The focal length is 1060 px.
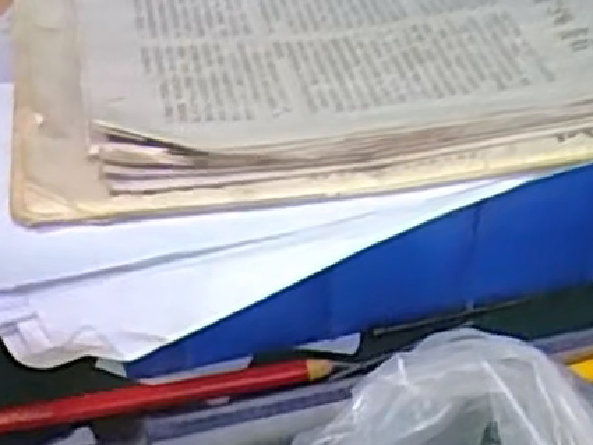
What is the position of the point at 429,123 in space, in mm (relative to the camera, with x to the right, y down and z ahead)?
(42, -31, 339)

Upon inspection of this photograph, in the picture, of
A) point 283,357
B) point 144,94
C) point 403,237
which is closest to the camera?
point 403,237

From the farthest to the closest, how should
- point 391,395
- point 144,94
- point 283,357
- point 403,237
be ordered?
point 283,357 → point 144,94 → point 403,237 → point 391,395

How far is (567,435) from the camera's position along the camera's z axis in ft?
0.838

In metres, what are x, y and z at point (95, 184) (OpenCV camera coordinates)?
(-0.059, -0.011, 0.316)

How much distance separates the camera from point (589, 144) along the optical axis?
13.05 inches

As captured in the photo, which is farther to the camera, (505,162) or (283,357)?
(283,357)

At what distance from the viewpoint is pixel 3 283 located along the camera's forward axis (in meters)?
0.286

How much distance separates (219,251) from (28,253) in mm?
54

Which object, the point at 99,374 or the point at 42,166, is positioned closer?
the point at 42,166

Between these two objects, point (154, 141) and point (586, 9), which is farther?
point (586, 9)

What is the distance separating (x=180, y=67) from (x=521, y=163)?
120mm

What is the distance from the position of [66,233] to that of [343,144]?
0.089 meters

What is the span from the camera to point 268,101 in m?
0.349

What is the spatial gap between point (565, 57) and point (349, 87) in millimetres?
75

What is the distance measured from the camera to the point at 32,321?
0.284 metres

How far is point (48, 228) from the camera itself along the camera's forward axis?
30.8 centimetres

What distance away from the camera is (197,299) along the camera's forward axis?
28.9 centimetres

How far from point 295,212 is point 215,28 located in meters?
0.103

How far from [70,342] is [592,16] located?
223 mm

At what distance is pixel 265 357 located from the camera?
39.1cm

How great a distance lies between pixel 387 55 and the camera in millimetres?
375

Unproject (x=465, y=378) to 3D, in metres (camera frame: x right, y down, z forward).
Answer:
(0.044, 0.041, 0.271)
